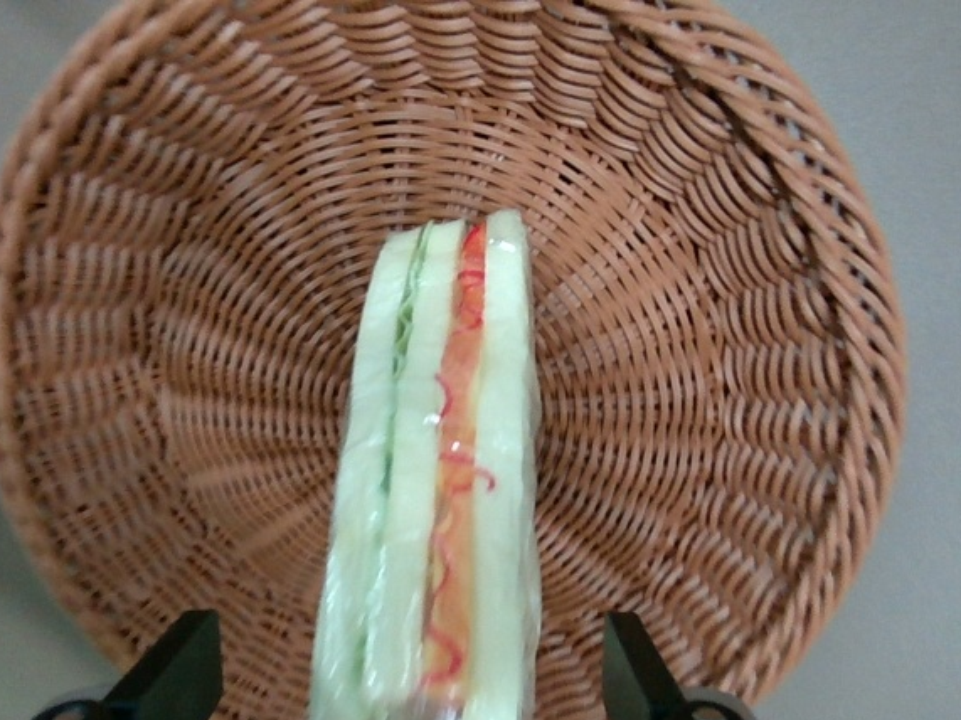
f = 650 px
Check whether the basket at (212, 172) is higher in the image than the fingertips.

Yes.

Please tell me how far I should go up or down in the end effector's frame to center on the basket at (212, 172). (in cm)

Moving 12.4 cm up aligns it.

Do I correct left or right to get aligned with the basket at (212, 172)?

Left, I think.

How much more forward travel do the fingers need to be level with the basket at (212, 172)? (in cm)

Looks like 8.6 cm.

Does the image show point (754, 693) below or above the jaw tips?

In the image, point (754, 693) is below the jaw tips.

